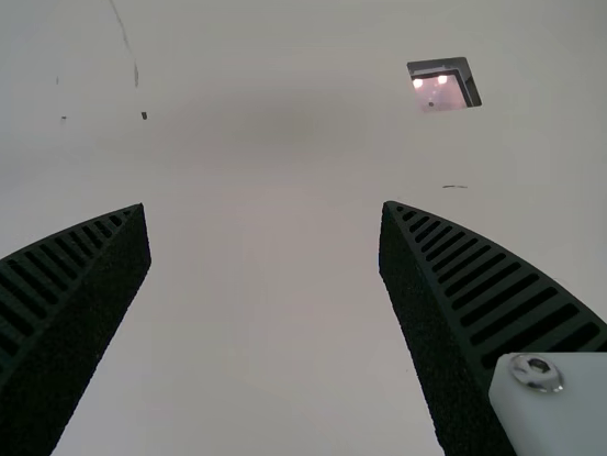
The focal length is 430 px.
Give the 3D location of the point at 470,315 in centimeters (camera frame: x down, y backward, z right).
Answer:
(1.7, -8.7, 3.3)

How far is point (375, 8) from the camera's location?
388mm

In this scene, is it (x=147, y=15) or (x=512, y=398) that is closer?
(x=512, y=398)

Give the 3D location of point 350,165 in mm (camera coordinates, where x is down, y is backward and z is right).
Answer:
(-51, -346, 38)

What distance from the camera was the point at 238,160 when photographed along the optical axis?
0.328 meters

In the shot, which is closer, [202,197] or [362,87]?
[202,197]

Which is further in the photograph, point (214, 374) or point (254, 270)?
point (254, 270)

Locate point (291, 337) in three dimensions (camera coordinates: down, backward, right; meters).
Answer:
(0.077, -0.306, -0.009)

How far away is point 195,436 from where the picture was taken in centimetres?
28.0

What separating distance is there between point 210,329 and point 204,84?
190mm

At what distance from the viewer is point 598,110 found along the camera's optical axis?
1.338ft

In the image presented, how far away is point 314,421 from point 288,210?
5.88 inches

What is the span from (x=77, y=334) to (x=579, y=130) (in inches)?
17.57

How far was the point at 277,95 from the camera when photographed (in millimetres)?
348

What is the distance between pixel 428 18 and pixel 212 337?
1.124ft

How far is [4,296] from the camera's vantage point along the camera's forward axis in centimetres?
8.6

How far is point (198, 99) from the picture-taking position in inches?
13.12

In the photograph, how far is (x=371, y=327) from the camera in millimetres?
319

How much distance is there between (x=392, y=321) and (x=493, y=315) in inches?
9.67

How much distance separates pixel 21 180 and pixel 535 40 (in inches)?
18.43

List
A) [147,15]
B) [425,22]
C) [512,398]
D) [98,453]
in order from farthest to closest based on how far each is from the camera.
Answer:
[425,22] > [147,15] > [98,453] > [512,398]

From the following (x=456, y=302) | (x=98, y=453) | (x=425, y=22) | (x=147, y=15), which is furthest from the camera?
(x=425, y=22)

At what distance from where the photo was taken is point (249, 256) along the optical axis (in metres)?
0.314
